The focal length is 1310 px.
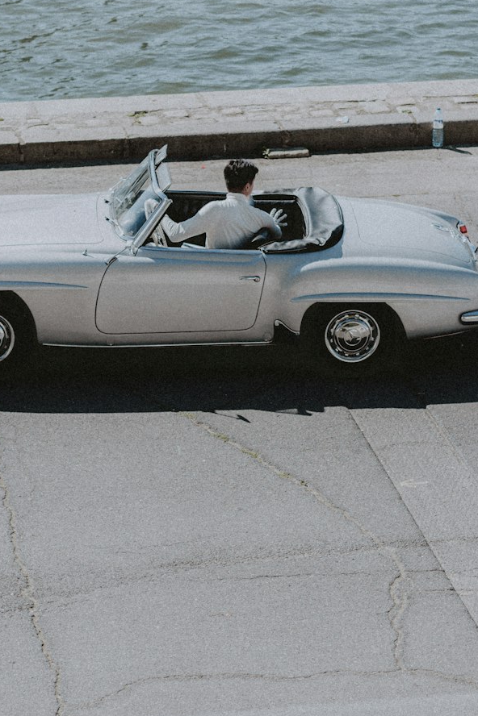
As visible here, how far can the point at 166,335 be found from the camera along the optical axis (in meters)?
8.06

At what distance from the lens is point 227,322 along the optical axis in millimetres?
8058

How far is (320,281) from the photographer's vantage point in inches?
312

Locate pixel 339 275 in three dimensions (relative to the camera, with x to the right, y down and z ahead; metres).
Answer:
(0.61, -0.50, 7.94)

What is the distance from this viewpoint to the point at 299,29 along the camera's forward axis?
1976 cm

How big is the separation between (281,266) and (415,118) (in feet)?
17.0

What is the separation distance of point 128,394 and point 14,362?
0.74m

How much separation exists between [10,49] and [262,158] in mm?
8468

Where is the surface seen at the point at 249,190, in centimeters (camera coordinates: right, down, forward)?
(6, -105, 813)

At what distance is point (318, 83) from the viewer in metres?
18.0

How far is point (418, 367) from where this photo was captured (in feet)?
27.7

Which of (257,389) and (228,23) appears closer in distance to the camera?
(257,389)

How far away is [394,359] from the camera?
8.19 metres

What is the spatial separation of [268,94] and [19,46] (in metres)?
7.15

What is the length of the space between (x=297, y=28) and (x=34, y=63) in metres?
4.06

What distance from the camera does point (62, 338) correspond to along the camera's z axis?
803 cm

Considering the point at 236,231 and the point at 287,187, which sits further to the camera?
the point at 287,187

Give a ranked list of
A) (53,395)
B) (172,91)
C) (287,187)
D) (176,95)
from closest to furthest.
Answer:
(53,395)
(287,187)
(176,95)
(172,91)

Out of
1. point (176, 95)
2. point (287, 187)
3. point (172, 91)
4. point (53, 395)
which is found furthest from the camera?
point (172, 91)

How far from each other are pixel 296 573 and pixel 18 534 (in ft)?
4.67

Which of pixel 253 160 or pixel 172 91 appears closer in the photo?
pixel 253 160

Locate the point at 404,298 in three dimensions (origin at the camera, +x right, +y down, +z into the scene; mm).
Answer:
(1013, -363, 8000)

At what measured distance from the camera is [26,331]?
7983 mm
